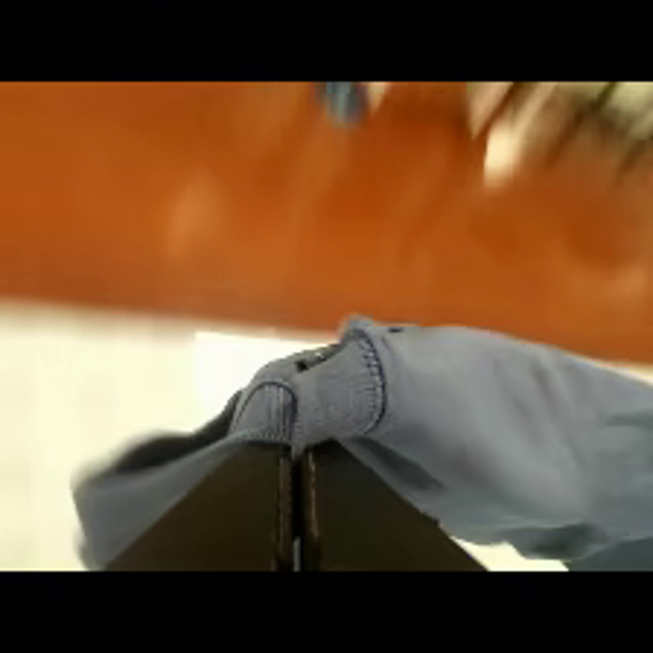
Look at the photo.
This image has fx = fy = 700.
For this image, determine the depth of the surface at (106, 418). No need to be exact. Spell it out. Sixty-nine centimetres.
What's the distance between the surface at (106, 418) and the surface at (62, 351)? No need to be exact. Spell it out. Nine centimetres.
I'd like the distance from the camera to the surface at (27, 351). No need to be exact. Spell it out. Sixty-nine centimetres.
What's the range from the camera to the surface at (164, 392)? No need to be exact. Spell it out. Seventy-three centimetres.
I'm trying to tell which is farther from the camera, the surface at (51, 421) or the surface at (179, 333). The surface at (179, 333).
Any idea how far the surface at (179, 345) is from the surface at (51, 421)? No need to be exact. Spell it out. Seventeen centimetres.
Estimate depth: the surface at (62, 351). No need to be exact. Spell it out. Seventy-one centimetres.
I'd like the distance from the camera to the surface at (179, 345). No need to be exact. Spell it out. Seventy-eight centimetres.
